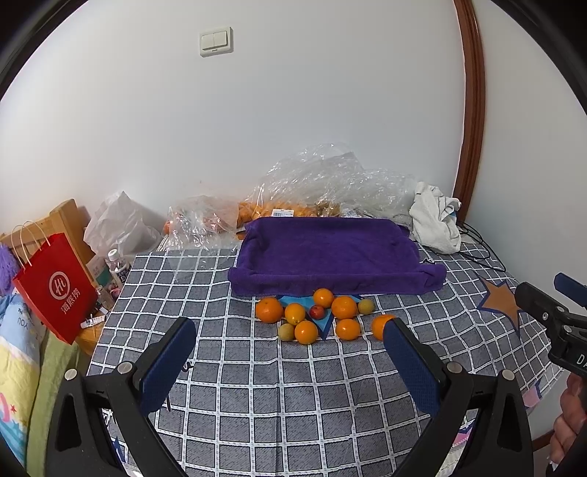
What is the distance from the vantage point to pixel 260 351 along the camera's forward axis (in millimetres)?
296

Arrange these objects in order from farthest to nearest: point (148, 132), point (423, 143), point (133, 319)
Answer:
1. point (423, 143)
2. point (148, 132)
3. point (133, 319)

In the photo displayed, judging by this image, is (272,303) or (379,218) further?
(379,218)

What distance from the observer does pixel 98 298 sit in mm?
515

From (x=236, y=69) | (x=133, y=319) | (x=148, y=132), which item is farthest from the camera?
(x=148, y=132)

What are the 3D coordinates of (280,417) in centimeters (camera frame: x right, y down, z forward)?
(-1.1, 19.1, 21.5)

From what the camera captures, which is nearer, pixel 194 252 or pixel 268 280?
pixel 268 280

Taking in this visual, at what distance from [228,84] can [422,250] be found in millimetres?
649

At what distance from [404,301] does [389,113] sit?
52.1cm

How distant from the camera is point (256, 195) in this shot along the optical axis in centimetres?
57.7

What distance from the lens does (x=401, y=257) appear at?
0.44 metres

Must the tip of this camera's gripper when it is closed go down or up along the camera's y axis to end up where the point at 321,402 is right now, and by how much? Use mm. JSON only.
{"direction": "down", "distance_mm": 144}

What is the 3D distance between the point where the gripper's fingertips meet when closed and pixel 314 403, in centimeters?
17.7

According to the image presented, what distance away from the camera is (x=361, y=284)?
36.8cm

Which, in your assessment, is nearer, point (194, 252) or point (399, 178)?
point (194, 252)

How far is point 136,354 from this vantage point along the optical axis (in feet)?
0.86

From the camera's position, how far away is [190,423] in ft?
0.66

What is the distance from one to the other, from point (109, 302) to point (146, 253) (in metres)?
0.31

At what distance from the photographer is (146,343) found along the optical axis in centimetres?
28.2

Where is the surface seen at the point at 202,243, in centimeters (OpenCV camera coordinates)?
(-19.3, -2.4, 47.6)

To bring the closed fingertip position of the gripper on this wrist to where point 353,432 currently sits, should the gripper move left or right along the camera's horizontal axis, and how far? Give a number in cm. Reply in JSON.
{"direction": "right", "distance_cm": 7.4}

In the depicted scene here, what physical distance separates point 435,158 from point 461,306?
0.52m

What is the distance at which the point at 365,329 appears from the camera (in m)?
0.32

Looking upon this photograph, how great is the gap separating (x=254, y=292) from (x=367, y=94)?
587 millimetres

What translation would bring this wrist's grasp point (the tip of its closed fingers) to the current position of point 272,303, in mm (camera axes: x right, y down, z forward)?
(-26, 38, 202)

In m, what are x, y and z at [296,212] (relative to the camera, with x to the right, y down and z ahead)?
(0.017, -0.107, 0.566)

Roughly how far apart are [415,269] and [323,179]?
0.35 metres
